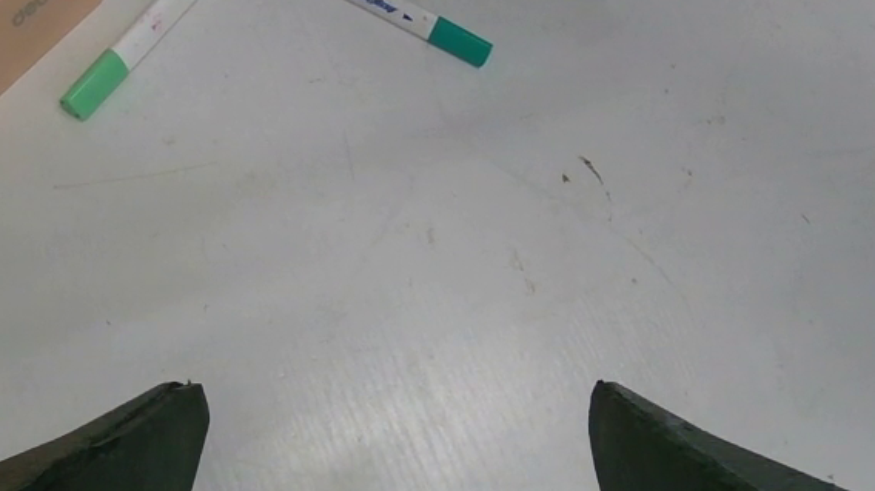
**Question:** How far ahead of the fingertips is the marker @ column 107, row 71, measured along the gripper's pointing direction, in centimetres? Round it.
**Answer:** 18

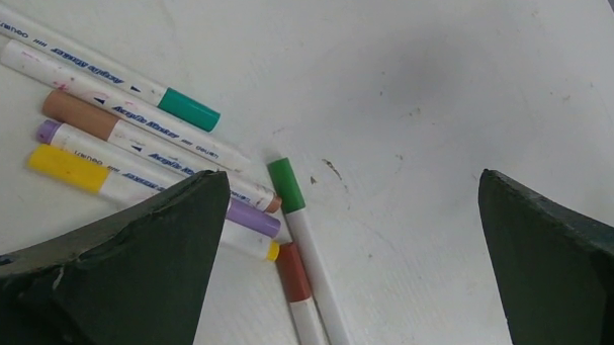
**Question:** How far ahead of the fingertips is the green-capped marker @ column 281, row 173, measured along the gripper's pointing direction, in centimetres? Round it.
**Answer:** 6

